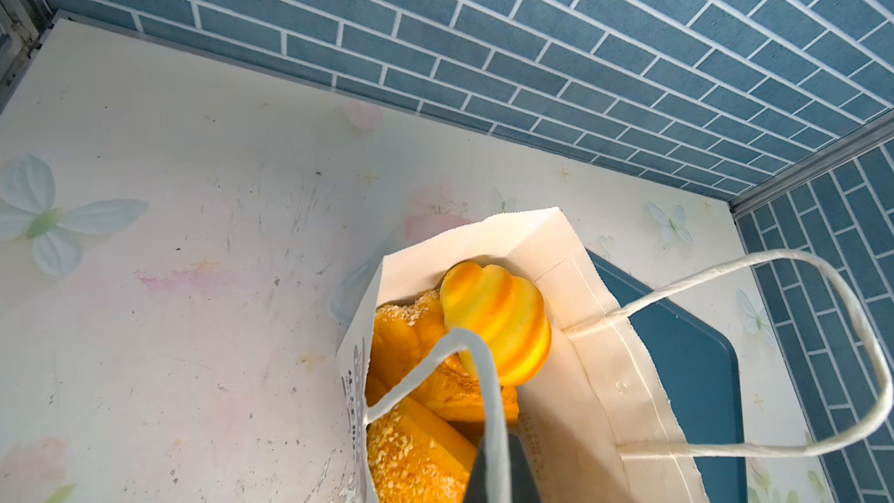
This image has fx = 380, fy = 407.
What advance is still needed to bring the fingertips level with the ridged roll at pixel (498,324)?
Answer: 11.2 cm
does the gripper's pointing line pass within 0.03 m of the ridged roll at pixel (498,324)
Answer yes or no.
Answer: no
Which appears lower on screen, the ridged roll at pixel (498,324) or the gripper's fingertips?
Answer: the gripper's fingertips
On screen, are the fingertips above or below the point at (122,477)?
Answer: above
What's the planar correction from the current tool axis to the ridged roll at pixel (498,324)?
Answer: right 0.3 cm, down 5.6 cm
